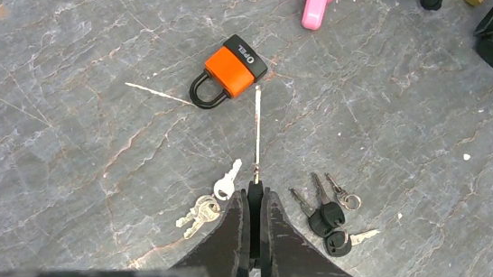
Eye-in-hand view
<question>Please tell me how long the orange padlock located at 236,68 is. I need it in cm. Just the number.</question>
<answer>7.2</answer>
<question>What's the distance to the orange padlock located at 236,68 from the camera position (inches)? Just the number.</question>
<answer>14.0</answer>
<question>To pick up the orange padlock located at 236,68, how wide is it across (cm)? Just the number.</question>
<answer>4.2</answer>
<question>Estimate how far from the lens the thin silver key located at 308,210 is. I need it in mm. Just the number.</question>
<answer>360</answer>
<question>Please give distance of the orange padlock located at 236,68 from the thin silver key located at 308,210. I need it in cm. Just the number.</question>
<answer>14.6</answer>
